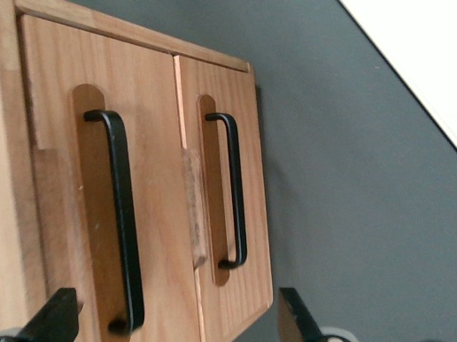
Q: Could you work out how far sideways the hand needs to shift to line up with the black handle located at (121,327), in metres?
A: left by 0.043
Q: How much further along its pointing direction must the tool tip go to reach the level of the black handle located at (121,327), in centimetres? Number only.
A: 7.8
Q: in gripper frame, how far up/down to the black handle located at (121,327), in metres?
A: down by 0.064
